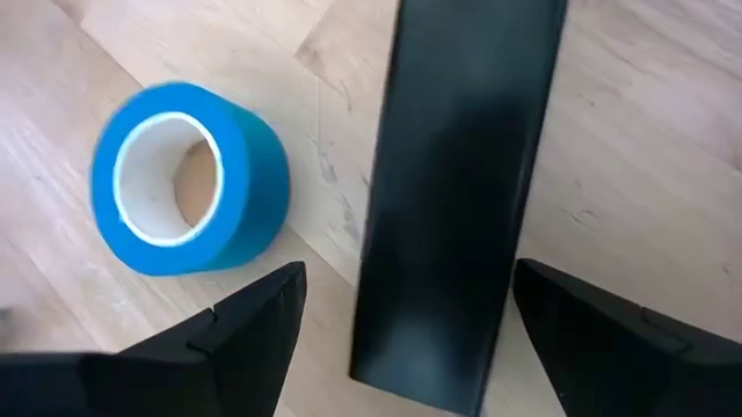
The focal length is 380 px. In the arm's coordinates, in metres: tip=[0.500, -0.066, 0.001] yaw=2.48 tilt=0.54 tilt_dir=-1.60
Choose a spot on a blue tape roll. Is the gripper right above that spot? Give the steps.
Blue tape roll: pixel (186, 174)
Where the gripper would land: (408, 275)
Error right in the picture ≈ -0.081 m
Error up in the picture ≈ 0.034 m
Picture right, in the arm's axes = (cos(yaw), sin(yaw)) = (cos(2.48), sin(2.48)) = (-0.789, 0.614)
Picture up, in the arm's axes = (-sin(yaw), cos(yaw)) = (-0.614, -0.789)
Move = error right × picture right + error up × picture up = -0.081 × (-0.789, 0.614) + 0.034 × (-0.614, -0.789) = (0.043, -0.077) m
New position = tip + move = (0.500, -0.066) + (0.043, -0.077) = (0.543, -0.143) m
Distance to move = √(0.043² + (-0.077)²) = 0.088 m
Lined up (within 0.02 m)? 0.088 ≥ 0.02, so no
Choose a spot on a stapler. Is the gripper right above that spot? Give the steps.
Stapler: pixel (457, 198)
Where the gripper would land: (408, 275)
Error right in the picture ≈ 0.015 m
Error up in the picture ≈ 0.021 m
Picture right, in the arm's axes = (cos(yaw), sin(yaw)) = (cos(2.48), sin(2.48)) = (-0.789, 0.614)
Picture up, in the arm's axes = (-sin(yaw), cos(yaw)) = (-0.614, -0.789)
Move = error right × picture right + error up × picture up = 0.015 × (-0.789, 0.614) + 0.021 × (-0.614, -0.789) = (-0.025, -0.007) m
New position = tip + move = (0.500, -0.066) + (-0.025, -0.007) = (0.475, -0.073) m
Distance to move = √((-0.025)² + (-0.007)²) = 0.026 m
Lined up (within 0.02 m)? 0.026 ≥ 0.02, so no
